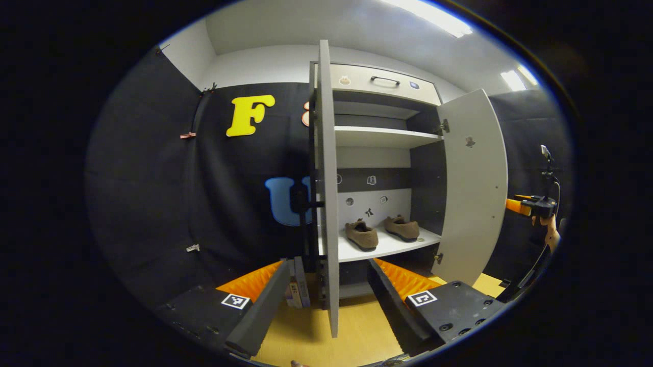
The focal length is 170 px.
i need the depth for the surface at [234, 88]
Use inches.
31.6 in
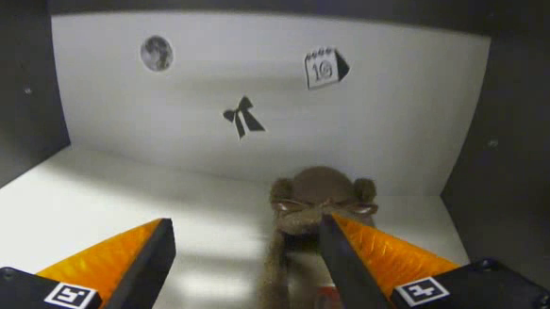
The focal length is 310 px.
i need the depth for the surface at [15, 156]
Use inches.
10.4 in
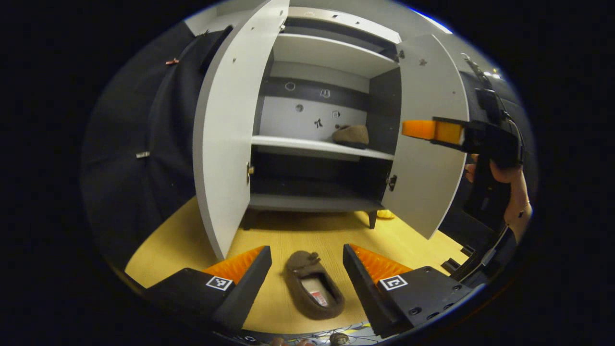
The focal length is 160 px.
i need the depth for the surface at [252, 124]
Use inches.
14.2 in
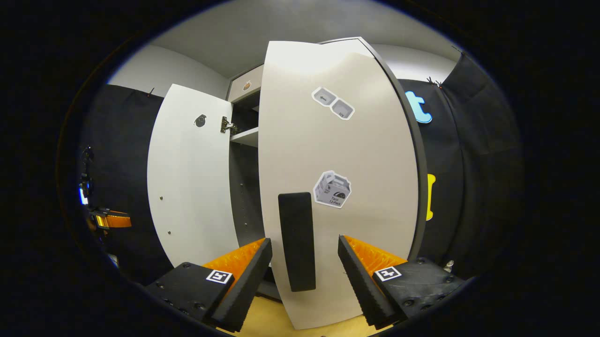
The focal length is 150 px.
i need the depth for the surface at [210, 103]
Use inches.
15.0 in
